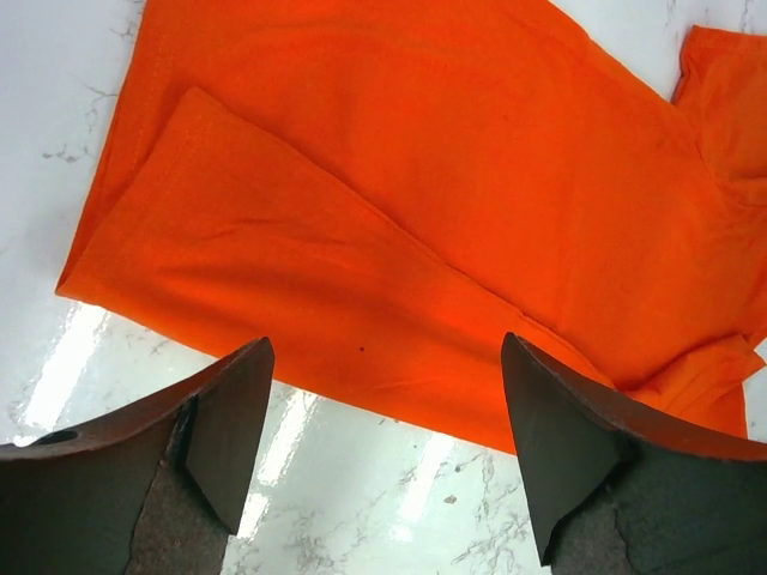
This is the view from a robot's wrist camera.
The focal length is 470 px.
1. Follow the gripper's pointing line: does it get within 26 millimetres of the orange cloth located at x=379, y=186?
no
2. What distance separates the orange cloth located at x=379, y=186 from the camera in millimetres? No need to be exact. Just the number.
303
